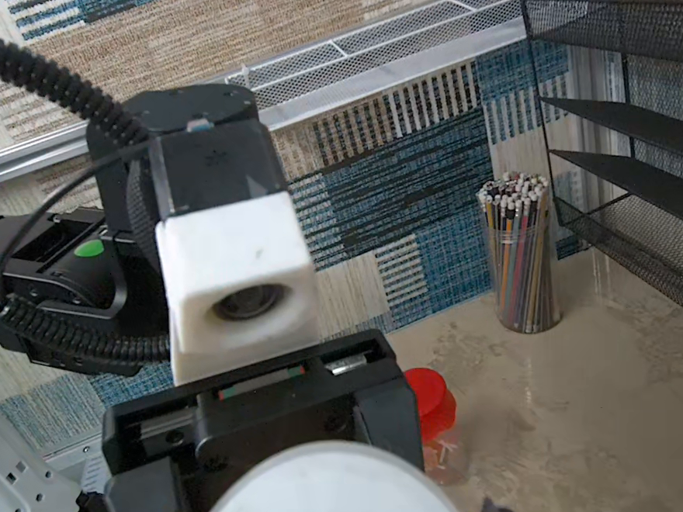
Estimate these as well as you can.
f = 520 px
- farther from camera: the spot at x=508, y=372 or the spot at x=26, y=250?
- Seen from the camera, of the spot at x=508, y=372 and the spot at x=26, y=250 the further one is the spot at x=508, y=372.
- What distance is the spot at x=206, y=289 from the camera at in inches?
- Measured from the camera, the spot at x=206, y=289 is 4.4 in away.
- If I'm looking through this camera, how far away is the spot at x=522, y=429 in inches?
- The spot at x=522, y=429 has a depth from the camera of 23.1 in.
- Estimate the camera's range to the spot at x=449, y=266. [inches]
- From where the picture was taken, the spot at x=449, y=266 is about 33.8 in away.
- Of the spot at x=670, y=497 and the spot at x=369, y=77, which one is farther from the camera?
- Of the two, the spot at x=369, y=77 and the spot at x=670, y=497, the farther is the spot at x=369, y=77.
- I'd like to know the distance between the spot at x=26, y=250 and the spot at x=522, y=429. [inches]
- The 3D distance between the spot at x=26, y=250 and the spot at x=522, y=429 comes to 20.4 in.
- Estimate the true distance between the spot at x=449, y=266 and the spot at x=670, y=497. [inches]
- The Euclidean distance from the spot at x=449, y=266 to the spot at x=670, y=497 measures 17.3 in.
